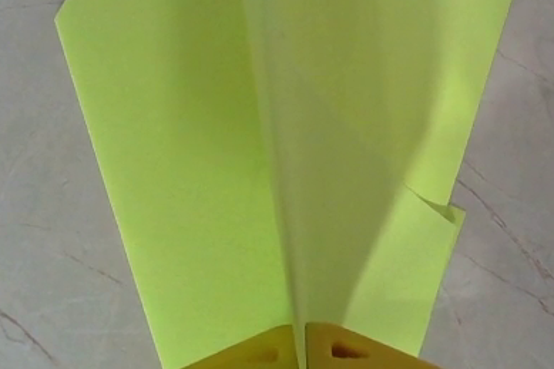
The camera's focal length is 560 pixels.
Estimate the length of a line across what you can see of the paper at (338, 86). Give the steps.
Real span ≈ 9.0 cm
Endpoints: (76, 86), (482, 86)
Span in the image = 482 - 76 = 406 px
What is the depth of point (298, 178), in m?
0.114
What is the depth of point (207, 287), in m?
0.110
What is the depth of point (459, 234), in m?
0.118
